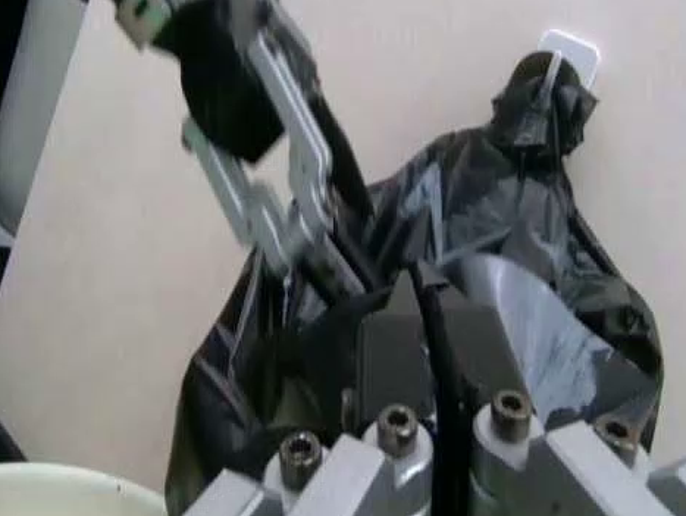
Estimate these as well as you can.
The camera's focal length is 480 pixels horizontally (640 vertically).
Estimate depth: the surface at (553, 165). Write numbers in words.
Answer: fourteen inches
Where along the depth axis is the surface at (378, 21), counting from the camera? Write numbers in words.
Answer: nineteen inches
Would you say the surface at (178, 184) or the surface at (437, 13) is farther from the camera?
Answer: the surface at (178, 184)
